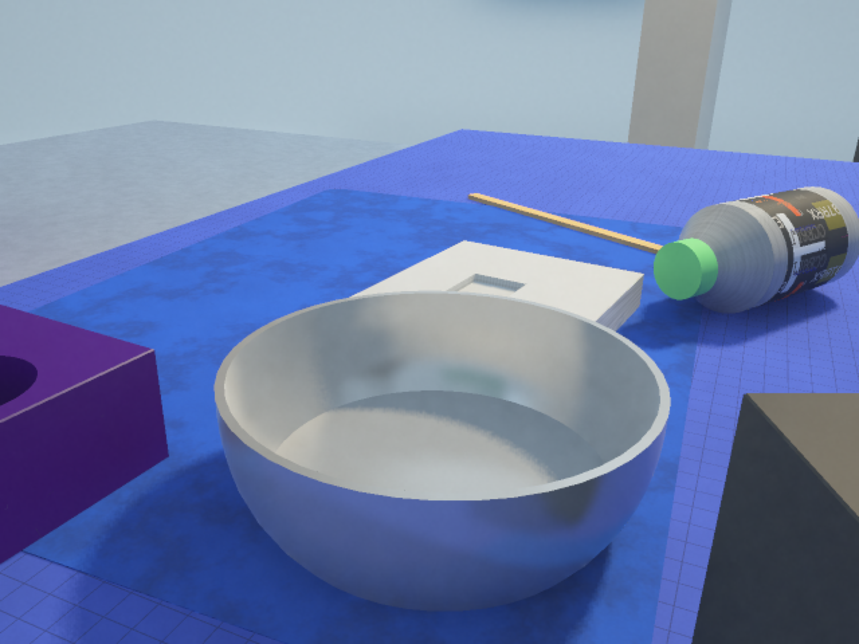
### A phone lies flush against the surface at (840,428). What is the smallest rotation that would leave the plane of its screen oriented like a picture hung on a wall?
roughly 90°

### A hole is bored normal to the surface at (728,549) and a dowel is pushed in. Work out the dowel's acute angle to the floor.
roughly 0°

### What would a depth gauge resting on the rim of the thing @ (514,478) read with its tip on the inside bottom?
roughly 39 mm

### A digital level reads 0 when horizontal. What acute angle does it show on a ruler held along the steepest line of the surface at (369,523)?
roughly 87°

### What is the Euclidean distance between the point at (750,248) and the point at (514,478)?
roughly 206 mm

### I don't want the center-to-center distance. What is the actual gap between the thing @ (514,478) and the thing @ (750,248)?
roughly 122 mm

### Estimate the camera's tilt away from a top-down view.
roughly 67°

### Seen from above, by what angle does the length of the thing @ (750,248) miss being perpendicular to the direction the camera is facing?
roughly 34°

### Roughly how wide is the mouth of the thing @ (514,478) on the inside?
roughly 133 mm

